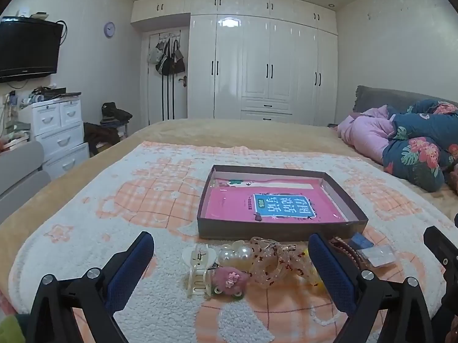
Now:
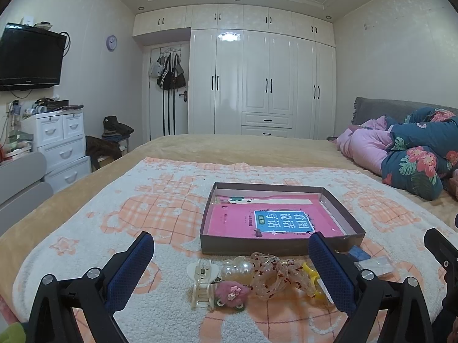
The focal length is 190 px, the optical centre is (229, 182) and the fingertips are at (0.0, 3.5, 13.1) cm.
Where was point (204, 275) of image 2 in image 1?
[200, 261]
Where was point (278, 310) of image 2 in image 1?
[278, 298]
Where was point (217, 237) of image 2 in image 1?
[215, 220]
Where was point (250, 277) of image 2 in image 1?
[249, 263]
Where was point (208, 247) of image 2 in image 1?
[205, 231]
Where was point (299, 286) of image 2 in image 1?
[300, 273]
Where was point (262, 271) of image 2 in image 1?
[262, 256]
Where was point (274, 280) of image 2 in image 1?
[274, 267]
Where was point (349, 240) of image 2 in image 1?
[351, 227]
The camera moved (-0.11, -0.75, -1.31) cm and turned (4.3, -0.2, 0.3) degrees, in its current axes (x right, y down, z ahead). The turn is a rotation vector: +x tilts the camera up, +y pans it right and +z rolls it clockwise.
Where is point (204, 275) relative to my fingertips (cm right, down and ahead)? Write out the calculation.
In image 1: (200, 261)
Lens distortion: too large to triangulate
Depth by eye ≈ 20.7 cm
Right of the camera ≈ -3.1 cm
Down from the camera ≈ 11.2 cm
Offset = (right, down, depth) − fingertips = (-3.1, 11.2, 20.7) − (0.0, 3.5, 13.1) = (-3.1, 7.7, 7.6) cm
If I closed now, would that point be between the fingertips? no
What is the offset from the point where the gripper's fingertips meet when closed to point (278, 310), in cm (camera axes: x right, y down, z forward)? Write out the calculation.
In image 1: (278, 298)
Lens distortion: too large to triangulate
Depth by eye ≈ 18.7 cm
Right of the camera ≈ 5.9 cm
Down from the camera ≈ 15.5 cm
Offset = (right, down, depth) − fingertips = (5.9, 15.5, 18.7) − (0.0, 3.5, 13.1) = (5.9, 12.0, 5.6) cm
If I closed now, would that point be between the fingertips? no
